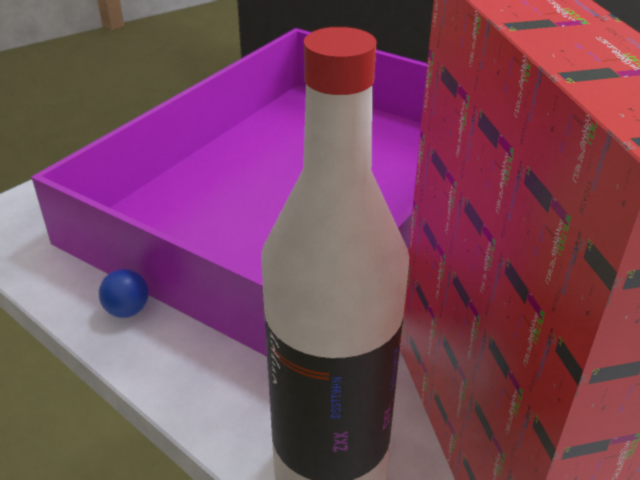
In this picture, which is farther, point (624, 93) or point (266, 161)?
point (266, 161)

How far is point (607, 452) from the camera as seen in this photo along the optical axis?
0.34 meters

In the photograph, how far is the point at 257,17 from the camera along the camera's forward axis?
1900 mm

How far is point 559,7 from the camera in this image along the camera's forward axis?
349 millimetres

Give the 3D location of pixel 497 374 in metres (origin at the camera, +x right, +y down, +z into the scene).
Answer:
(0.095, 0.072, 0.383)

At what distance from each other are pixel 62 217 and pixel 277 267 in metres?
0.35

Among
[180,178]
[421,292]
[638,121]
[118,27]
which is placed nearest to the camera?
[638,121]

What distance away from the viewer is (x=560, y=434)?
32.2 cm

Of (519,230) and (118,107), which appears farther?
(118,107)

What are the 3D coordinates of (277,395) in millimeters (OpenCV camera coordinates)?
(-24, 88, 406)

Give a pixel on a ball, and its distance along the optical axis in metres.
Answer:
(123, 293), 0.571 metres

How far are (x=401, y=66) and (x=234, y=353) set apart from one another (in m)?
0.42

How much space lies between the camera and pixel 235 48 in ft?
8.93

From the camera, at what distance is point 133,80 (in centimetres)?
250.5

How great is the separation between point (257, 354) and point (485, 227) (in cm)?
25.4

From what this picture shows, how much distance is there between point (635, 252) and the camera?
25.7cm

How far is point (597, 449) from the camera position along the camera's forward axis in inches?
13.25

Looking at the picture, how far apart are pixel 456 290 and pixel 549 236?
0.407 feet
